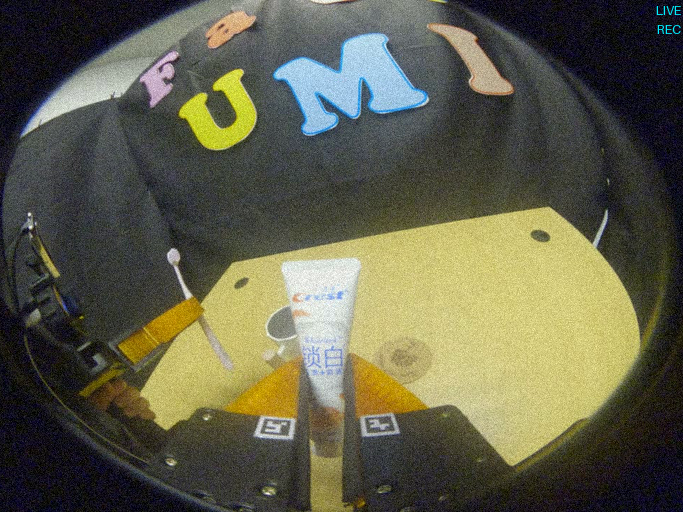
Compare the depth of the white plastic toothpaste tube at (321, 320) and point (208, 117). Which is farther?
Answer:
Point (208, 117).
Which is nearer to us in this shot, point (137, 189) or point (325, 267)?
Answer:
Point (325, 267).
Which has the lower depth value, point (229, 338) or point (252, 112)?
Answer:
Point (229, 338).
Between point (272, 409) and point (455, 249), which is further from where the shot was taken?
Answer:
Point (455, 249).
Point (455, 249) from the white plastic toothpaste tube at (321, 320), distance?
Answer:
0.509 meters.
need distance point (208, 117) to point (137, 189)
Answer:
0.535 meters.
